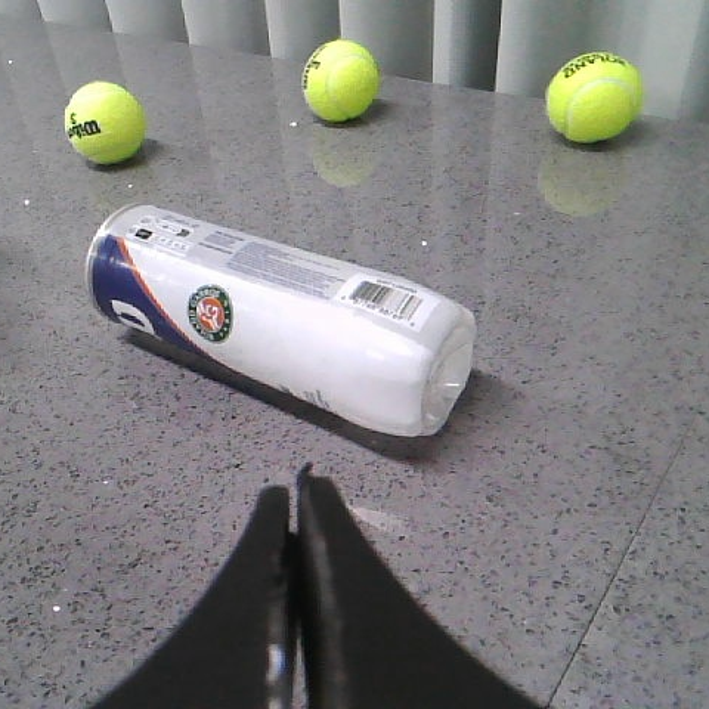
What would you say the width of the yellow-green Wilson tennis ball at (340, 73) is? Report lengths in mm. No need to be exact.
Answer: 64 millimeters
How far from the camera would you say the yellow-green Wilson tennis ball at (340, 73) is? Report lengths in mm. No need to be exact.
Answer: 586 millimeters
